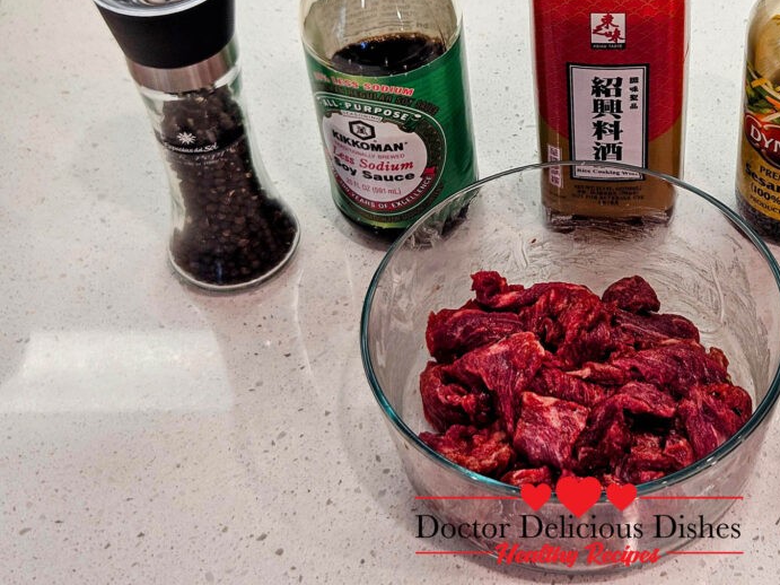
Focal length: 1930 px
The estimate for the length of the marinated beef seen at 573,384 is 14 centimetres.
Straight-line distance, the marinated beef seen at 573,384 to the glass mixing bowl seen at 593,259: 12 centimetres.
